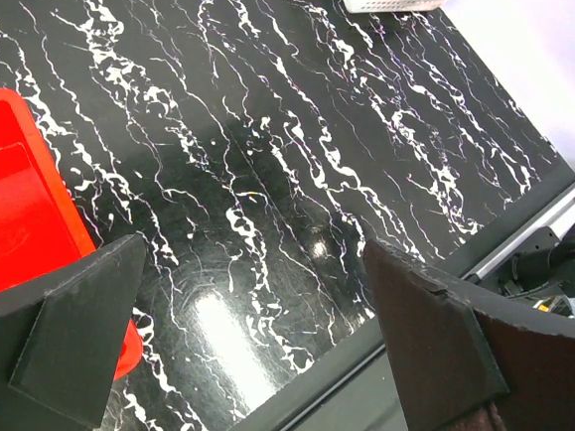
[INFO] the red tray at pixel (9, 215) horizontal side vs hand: Left.
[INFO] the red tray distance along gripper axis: 16.0 centimetres.
